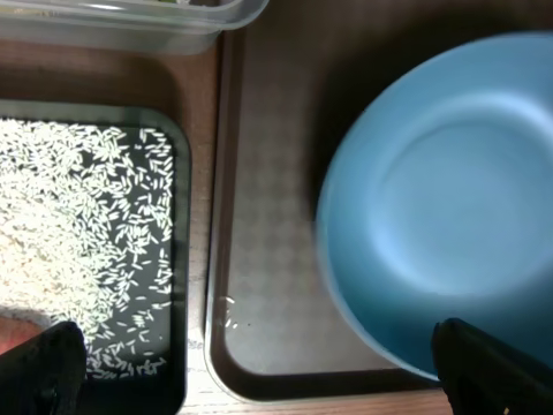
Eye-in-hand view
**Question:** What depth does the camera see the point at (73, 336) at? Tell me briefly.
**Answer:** Somewhere near 9 cm.

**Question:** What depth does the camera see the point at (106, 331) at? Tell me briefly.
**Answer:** Somewhere near 24 cm.

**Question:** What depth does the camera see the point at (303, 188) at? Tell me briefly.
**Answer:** Somewhere near 26 cm.

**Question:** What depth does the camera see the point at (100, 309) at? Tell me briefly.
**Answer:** Somewhere near 23 cm.

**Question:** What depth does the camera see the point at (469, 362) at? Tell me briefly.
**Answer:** Somewhere near 8 cm.

